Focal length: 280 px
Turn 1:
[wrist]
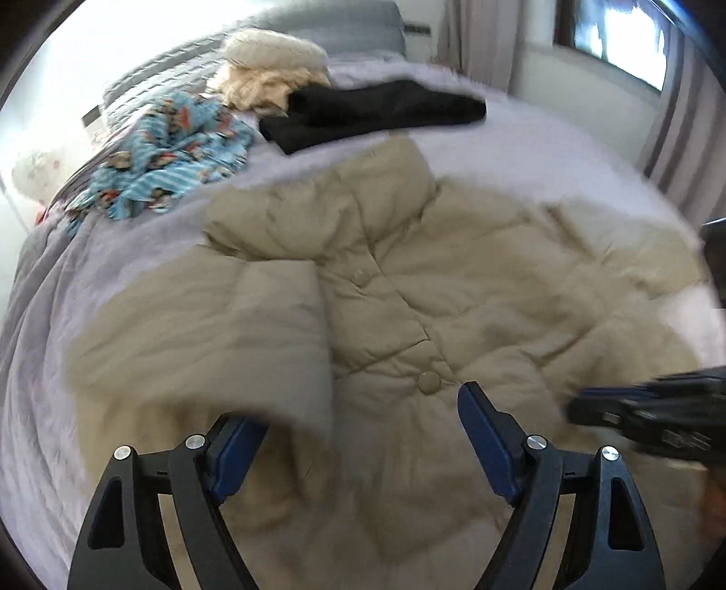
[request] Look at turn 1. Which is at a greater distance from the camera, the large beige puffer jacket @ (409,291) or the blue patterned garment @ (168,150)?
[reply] My answer is the blue patterned garment.
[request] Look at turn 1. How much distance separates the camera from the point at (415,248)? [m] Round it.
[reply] Estimated at 0.23 meters.
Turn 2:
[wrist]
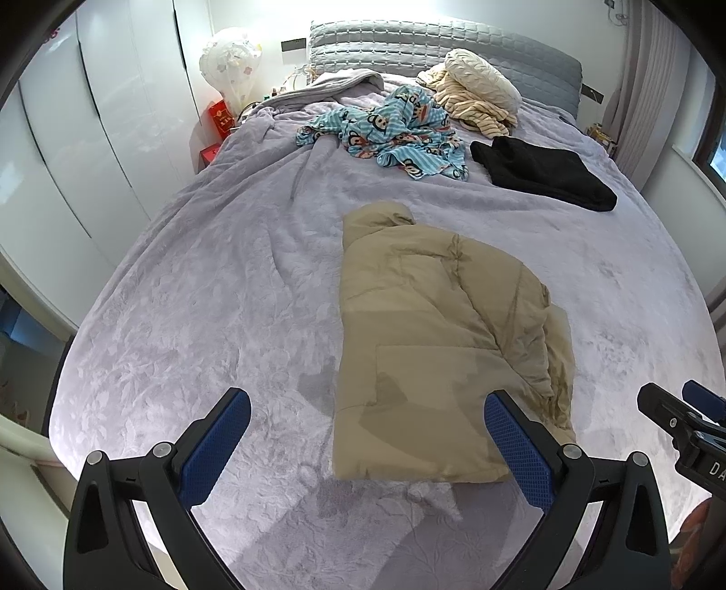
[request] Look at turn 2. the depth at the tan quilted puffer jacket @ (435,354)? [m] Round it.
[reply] Looks like 0.26 meters.
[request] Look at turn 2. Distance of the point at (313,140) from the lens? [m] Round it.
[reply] About 0.74 meters from the camera.
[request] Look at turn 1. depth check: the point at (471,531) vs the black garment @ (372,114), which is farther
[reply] It would be the black garment @ (372,114).
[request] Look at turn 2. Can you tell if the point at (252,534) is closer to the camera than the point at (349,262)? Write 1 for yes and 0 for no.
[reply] 1
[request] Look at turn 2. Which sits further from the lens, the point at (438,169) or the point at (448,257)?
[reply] Probably the point at (438,169).
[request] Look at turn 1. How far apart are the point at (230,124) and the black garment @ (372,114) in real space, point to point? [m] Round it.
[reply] approx 0.37 meters
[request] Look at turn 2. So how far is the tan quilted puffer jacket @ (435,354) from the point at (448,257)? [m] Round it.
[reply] That's roughly 0.13 meters.
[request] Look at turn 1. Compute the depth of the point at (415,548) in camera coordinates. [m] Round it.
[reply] Its depth is about 0.11 meters.
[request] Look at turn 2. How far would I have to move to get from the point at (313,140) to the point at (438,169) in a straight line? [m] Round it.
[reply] Looks like 0.40 meters.
